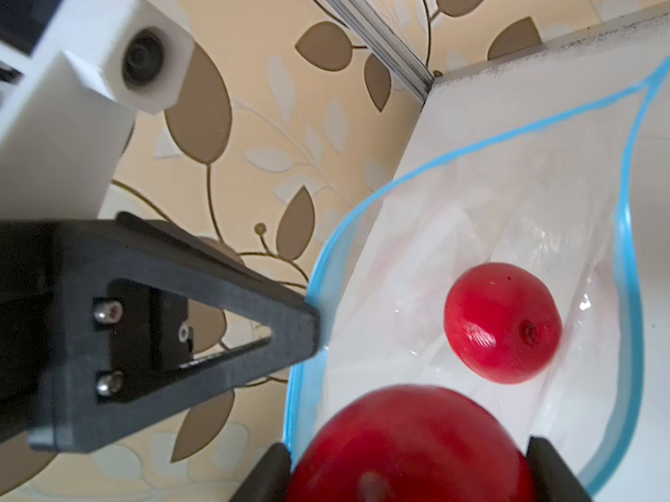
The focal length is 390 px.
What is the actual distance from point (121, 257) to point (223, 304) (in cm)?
3.2

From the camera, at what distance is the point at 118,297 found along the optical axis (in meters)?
0.138

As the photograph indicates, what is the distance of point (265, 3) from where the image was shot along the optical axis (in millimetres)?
577

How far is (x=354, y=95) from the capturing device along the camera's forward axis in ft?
2.161

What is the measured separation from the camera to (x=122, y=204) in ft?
1.729

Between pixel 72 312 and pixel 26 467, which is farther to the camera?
pixel 26 467

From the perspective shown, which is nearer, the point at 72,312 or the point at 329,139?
the point at 72,312

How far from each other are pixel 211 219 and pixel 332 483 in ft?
1.737

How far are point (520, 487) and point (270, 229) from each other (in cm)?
56.6

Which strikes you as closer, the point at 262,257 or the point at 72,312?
the point at 72,312

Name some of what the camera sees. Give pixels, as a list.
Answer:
- bag (500, 218)
- zipper (631, 290)

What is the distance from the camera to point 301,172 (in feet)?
2.065

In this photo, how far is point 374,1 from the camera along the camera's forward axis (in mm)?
601

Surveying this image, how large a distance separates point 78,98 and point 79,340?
73 millimetres

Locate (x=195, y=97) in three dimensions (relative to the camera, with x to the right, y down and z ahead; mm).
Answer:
(-175, -189, 549)

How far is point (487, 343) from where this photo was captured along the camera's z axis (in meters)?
0.204

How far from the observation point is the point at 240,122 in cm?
57.9

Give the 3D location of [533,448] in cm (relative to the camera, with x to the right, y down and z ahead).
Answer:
(4.2, 3.9, 7.6)
